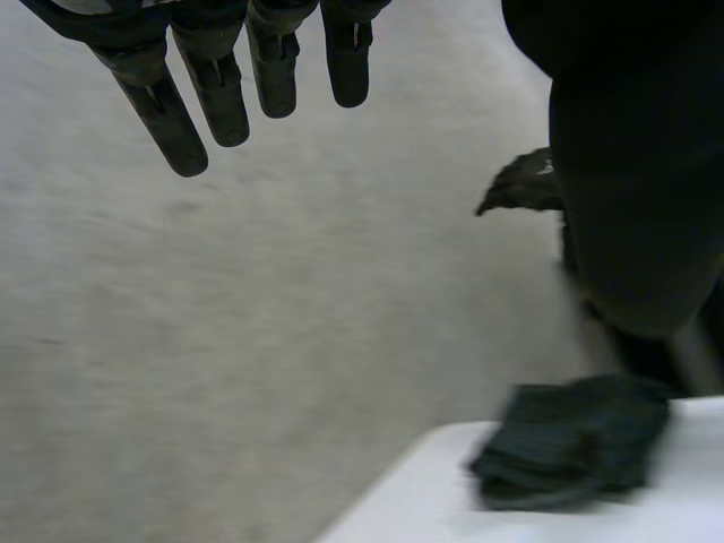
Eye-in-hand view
In this image, the depth of the bench at (417,505) is roughly 666 mm.
In this image, the depth of the surface at (508,91) is roughly 1798 mm.
Measured point to point, the dark folded cloth at (571,444) and the bench at (417,505) are 263 mm apart.
Of the dark folded cloth at (571,444) and the surface at (311,351), the lower depth value goes to the dark folded cloth at (571,444).
Of the surface at (274,358) and the surface at (537,501), the one with the larger depth is the surface at (274,358).
